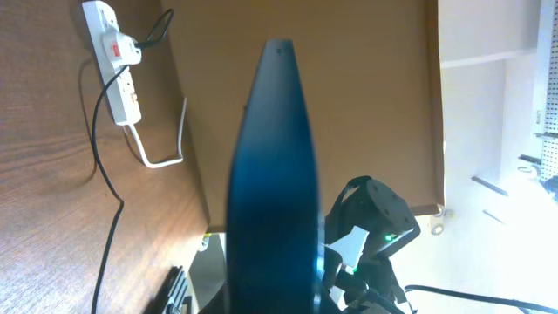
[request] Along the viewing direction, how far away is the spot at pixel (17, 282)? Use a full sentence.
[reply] The spot at pixel (17, 282) appears at a camera distance of 0.29 m.
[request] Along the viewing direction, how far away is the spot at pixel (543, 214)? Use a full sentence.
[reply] The spot at pixel (543, 214) appears at a camera distance of 2.17 m.
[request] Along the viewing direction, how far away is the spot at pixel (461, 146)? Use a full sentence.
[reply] The spot at pixel (461, 146) appears at a camera distance of 2.57 m.
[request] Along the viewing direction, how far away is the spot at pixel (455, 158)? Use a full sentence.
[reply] The spot at pixel (455, 158) appears at a camera distance of 2.60 m.
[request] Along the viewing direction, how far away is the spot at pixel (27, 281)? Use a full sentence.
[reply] The spot at pixel (27, 281) appears at a camera distance of 0.30 m.
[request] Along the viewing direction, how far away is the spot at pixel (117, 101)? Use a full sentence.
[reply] The spot at pixel (117, 101) appears at a camera distance of 0.49 m.
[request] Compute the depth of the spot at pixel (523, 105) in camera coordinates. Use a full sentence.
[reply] The camera sees the spot at pixel (523, 105) at a depth of 2.32 m.
